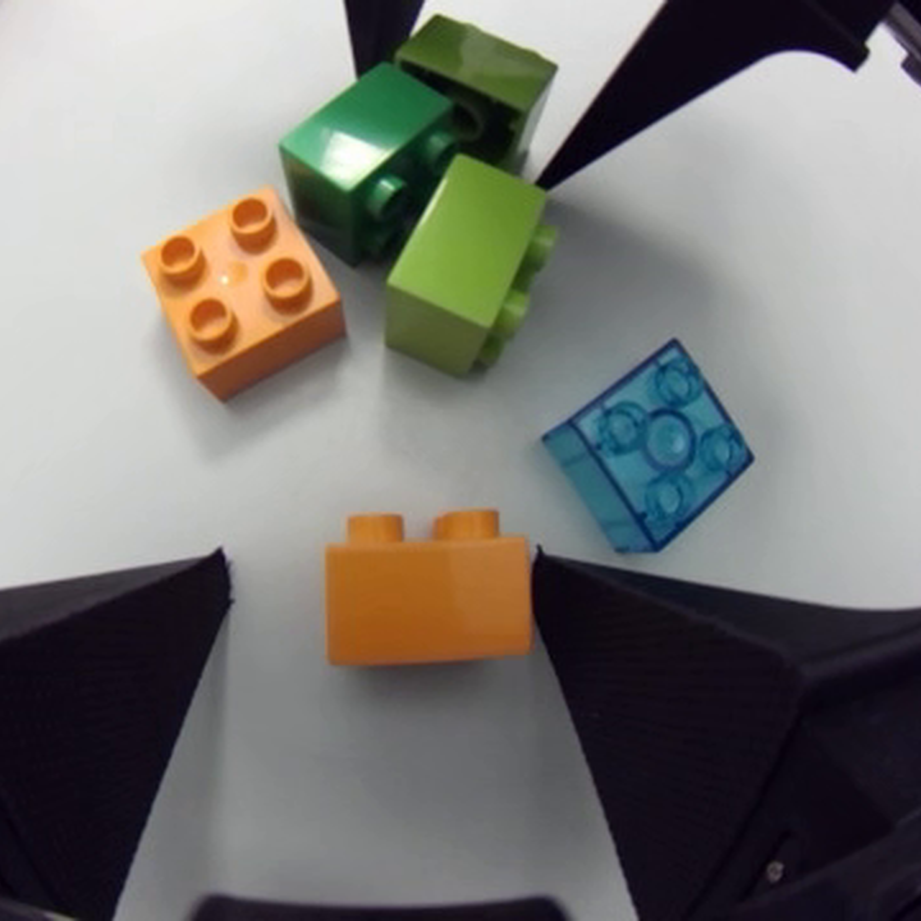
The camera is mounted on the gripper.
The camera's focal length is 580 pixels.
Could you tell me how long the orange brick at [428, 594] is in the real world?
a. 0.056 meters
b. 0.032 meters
b

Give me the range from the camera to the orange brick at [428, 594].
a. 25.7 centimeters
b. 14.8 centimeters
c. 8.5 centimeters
c

